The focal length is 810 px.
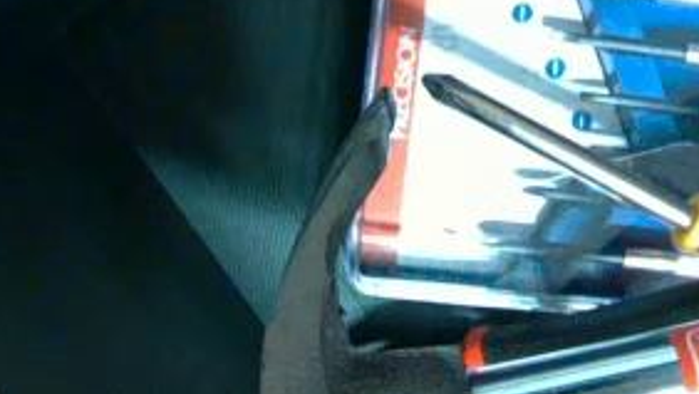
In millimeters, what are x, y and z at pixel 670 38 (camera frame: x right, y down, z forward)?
(59, -29, 145)

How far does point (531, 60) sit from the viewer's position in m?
0.146

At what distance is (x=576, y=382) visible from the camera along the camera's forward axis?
8.6 cm

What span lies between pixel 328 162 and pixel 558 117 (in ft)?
0.149

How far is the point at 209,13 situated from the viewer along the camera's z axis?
151 millimetres

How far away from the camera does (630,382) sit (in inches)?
3.33

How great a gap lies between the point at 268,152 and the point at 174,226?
0.023 metres

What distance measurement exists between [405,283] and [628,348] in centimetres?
7.0

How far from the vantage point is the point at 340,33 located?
0.499ft

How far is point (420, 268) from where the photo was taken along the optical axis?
15.4cm

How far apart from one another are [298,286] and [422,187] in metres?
0.066

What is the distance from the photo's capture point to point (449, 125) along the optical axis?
0.149m

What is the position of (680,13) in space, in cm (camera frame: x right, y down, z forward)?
(6.1, -3.4, 14.5)

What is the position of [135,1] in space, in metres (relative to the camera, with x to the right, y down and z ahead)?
(-0.039, -0.036, 0.150)

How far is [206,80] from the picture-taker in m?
0.153

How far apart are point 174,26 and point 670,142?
3.77 inches

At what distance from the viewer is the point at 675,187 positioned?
0.151 metres
